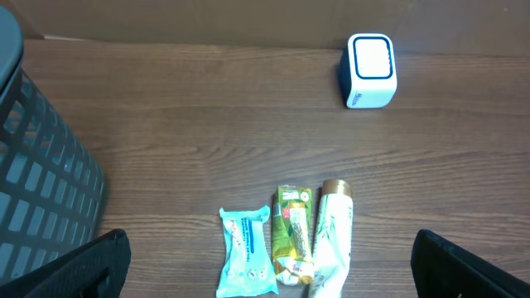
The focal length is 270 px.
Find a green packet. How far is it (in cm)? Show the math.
Position in the image: (293, 199)
Opposite edges: (273, 235), (308, 235)
Span in the image = 308 − 273 = 35 px
True span ≈ 5.2 cm
Depth = focal length × true span / span in the image = 270 × 5.2 / 35 = 40.1 cm
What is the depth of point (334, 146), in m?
0.49
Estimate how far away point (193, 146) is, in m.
0.48
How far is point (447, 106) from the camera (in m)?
0.55
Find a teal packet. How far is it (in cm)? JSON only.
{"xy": [247, 281], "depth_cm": 36.6}
